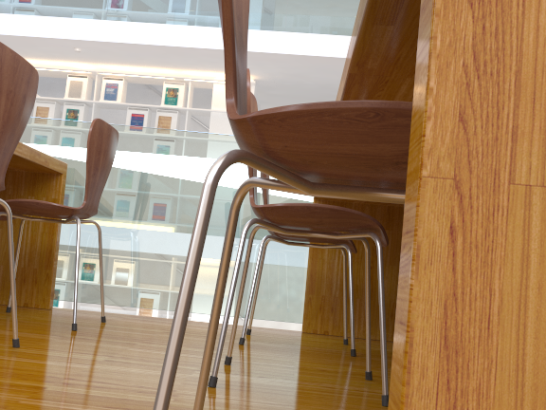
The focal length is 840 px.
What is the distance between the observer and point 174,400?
1541 mm

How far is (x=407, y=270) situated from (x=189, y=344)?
2246mm

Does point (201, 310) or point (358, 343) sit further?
point (201, 310)

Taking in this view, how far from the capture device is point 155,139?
356 cm

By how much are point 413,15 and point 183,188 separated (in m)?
2.66

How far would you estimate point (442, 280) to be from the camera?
0.38 m

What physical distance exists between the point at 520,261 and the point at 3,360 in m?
1.65

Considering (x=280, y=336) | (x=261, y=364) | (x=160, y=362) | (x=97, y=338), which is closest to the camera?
(x=160, y=362)

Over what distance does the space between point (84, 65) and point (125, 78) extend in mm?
487

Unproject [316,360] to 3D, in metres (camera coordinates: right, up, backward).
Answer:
(0.13, -0.46, -2.49)

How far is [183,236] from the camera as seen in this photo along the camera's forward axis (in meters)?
3.54

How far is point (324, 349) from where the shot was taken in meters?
2.84

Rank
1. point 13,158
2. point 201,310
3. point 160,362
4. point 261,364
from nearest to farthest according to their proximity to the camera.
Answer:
point 160,362 → point 261,364 → point 13,158 → point 201,310

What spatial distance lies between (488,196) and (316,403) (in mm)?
1362

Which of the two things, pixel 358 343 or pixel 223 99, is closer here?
pixel 358 343

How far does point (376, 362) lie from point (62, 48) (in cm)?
702

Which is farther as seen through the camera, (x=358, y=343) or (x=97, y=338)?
(x=358, y=343)

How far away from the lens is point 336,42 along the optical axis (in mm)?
8281

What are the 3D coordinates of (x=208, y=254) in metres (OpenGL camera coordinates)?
(-0.28, -0.21, -3.54)

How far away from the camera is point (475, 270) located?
376 mm

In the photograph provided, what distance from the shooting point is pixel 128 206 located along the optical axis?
3.54 m

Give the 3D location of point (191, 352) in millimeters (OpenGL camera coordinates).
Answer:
(-231, -415, -2353)

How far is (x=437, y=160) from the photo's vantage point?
1.25 feet
